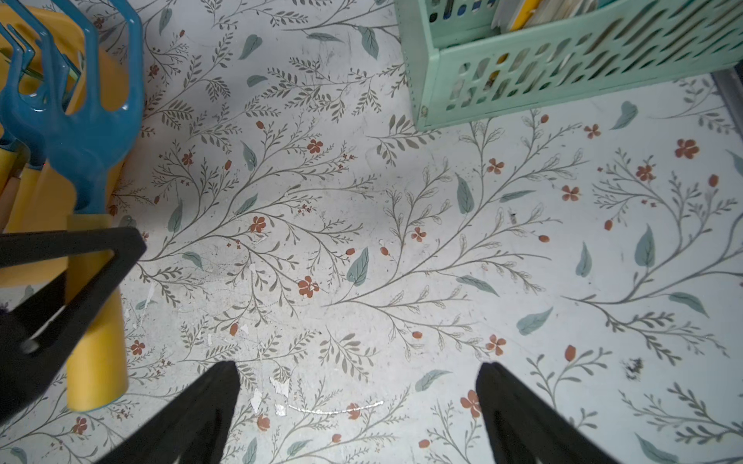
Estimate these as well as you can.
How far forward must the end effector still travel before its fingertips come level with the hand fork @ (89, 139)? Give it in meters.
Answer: 0.096
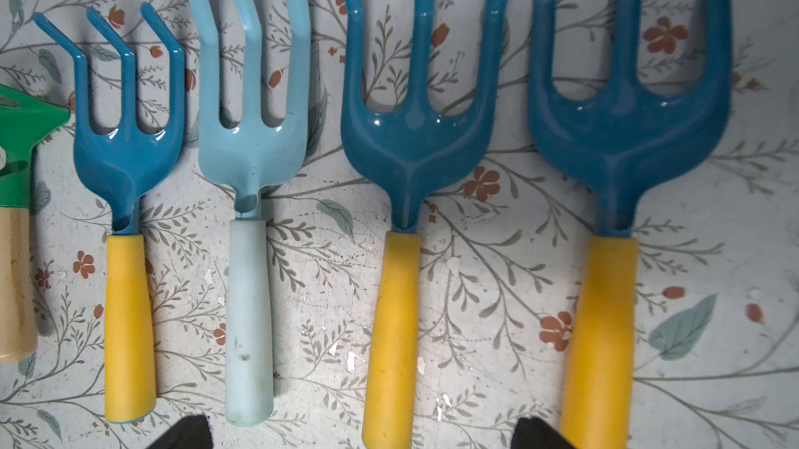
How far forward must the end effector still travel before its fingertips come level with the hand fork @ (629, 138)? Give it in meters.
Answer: 0.082
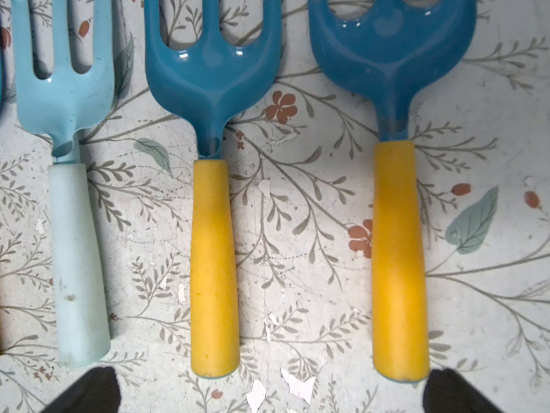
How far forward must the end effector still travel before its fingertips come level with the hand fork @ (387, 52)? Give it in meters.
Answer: 0.105
